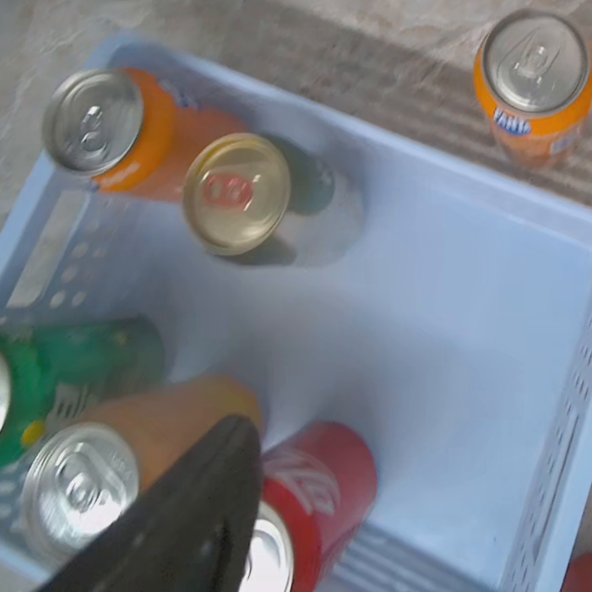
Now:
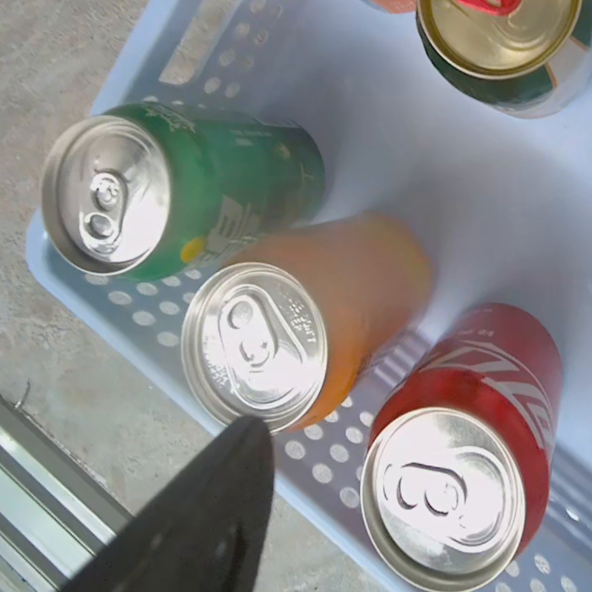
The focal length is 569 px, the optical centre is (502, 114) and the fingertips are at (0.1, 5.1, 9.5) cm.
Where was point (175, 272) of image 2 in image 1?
[18, 457]
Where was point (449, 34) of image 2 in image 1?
[210, 228]
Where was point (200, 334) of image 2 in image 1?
[37, 496]
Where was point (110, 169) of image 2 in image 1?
out of view
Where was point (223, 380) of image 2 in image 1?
[56, 531]
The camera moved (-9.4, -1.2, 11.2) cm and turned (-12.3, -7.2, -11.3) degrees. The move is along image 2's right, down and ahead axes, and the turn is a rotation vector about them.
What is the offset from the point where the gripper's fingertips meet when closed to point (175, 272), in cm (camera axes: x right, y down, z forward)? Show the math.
Match in image 1: (18, 457)
Lens distortion: small, but non-square pixels can throw off triangulation
Depth by eye ~ 22.0 cm
Right of the camera ~ -12.6 cm
Down from the camera ~ 5.6 cm
Offset = (right, down, depth) - fingertips = (-12.6, 5.6, 22.0) - (0.1, 5.1, 9.5) = (-12.7, 0.5, 12.5) cm
Is that point where the fingertips would close? no
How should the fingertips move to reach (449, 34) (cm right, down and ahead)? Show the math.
Match in image 1: (210, 228)
Lens distortion: small
Without the rotation = (210, 228) rotated by (12.3, 7.2, 11.3) degrees = (293, 54)
Disparity in x = 293 - 449 = -156 px
Pixels from centre = 293 - 502 = -209 px
Depth = (focal length * move right - pixels from centre * move ahead) / disparity = (569 * (-9.4) - (-209) * 11.2) / (-156) = (-5348.6 - (-2340.8)) / (-156) = -3007.8 / (-156) = 19.3 cm
Right of the camera ~ -1.8 cm
Down from the camera ~ -2.5 cm
Offset = (right, down, depth) - fingertips = (-1.8, -2.5, 19.3) - (0.1, 5.1, 9.5) = (-1.9, -7.6, 9.8) cm
Is that point where the fingertips would close? no
